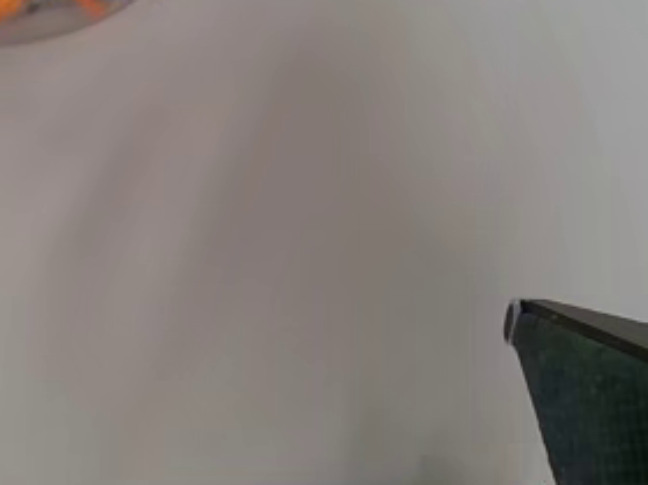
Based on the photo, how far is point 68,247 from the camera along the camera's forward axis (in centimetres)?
23.1

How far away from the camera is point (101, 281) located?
0.744ft

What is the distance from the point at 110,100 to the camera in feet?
0.853

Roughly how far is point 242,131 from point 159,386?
82mm

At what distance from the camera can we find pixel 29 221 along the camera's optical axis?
23.4cm

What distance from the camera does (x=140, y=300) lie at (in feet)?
0.740

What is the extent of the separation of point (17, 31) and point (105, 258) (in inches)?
2.94

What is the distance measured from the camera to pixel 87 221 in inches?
9.31

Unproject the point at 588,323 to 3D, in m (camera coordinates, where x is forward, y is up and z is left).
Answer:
(0.094, -0.008, -0.025)

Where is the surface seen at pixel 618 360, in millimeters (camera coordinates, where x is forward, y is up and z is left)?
(87, -11, -26)

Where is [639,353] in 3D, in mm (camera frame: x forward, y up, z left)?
(84, -10, -27)

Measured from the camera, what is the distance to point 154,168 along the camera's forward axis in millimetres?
249

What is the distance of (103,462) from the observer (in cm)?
20.1

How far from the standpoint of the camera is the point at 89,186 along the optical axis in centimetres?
24.3
